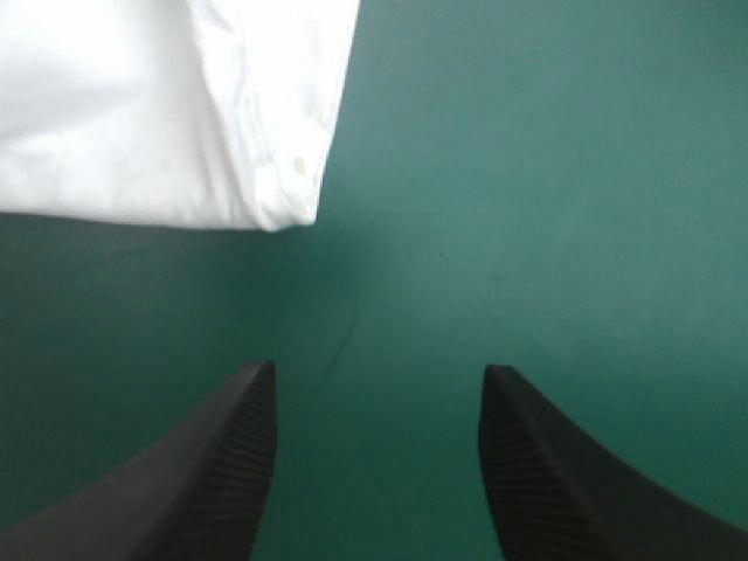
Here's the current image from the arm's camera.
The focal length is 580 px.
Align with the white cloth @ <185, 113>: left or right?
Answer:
Easy: left.
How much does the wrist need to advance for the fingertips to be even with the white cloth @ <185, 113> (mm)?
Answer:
Approximately 95 mm.
